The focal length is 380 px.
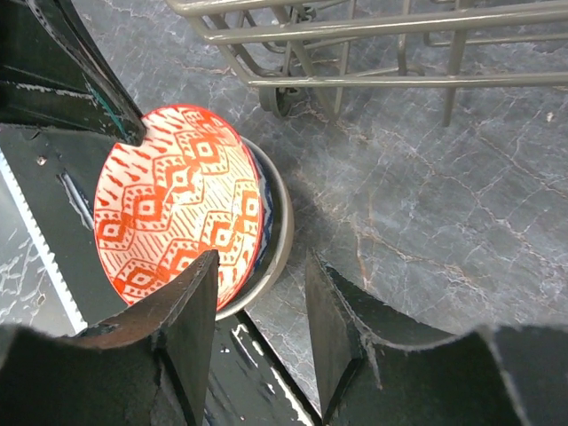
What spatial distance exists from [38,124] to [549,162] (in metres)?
0.285

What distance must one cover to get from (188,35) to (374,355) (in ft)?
1.148

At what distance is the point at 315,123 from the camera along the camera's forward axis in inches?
11.07

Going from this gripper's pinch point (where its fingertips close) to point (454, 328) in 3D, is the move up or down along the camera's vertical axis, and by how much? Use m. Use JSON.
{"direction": "down", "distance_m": 0.050}

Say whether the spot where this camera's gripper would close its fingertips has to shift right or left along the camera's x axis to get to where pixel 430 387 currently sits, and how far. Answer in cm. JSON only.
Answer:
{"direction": "right", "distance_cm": 2.6}

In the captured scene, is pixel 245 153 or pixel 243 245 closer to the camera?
pixel 245 153

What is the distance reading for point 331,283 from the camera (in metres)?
0.106

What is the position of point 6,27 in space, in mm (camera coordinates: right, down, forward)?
(-123, -82, 163)

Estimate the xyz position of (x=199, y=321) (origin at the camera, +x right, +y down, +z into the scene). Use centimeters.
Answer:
(-2.2, 2.9, 10.0)

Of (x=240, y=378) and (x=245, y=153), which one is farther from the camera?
(x=240, y=378)

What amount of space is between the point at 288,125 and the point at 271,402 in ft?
0.636

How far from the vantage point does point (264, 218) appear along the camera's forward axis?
0.613 ft

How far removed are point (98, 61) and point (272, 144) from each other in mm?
133

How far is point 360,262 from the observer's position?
25.1 cm

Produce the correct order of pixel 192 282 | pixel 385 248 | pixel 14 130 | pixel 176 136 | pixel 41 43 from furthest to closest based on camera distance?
pixel 14 130 > pixel 385 248 > pixel 176 136 > pixel 41 43 > pixel 192 282

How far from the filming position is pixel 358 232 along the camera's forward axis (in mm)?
255

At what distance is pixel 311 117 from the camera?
0.929 ft

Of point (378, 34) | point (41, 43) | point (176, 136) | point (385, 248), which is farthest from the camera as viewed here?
point (385, 248)

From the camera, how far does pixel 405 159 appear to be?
255 millimetres

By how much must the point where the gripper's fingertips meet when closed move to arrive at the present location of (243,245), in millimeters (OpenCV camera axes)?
(-15, 2, 78)

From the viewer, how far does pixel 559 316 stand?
0.212 metres

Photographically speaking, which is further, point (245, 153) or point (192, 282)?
point (245, 153)

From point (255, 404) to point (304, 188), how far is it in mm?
150

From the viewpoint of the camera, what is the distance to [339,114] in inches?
10.87

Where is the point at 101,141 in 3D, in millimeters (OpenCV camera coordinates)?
(-168, -66, 344)

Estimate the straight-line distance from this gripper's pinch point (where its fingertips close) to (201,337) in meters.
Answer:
0.052

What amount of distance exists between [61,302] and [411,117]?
0.317 meters
